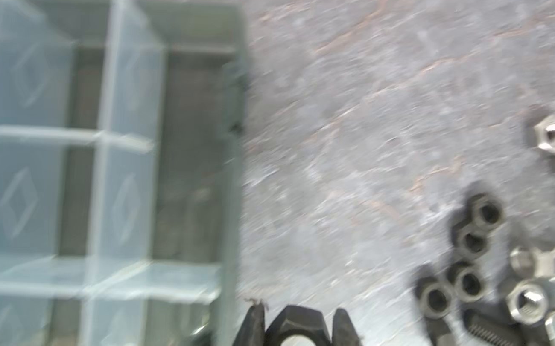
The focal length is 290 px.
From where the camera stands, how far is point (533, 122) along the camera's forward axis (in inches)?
7.42

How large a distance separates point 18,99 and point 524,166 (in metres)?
0.317

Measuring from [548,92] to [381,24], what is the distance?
0.418 ft

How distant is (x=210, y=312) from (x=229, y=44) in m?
0.171

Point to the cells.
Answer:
(26, 194)

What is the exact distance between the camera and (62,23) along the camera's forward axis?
0.601 feet

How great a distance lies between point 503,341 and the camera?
173 millimetres

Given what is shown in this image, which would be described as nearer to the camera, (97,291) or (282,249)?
(97,291)

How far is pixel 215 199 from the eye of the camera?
199 mm

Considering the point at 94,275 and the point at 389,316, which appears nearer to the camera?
the point at 94,275

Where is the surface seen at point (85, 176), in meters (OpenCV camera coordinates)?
(-0.127, 0.001, 0.200)

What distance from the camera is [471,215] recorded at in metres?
0.184

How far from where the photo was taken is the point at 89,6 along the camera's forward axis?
0.170 m

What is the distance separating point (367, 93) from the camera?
0.196m

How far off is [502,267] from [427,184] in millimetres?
73

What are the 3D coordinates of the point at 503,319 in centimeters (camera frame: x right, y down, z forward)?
(15.3, 9.3, 18.8)

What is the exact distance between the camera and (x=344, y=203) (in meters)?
0.196

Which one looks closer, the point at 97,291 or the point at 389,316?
the point at 97,291
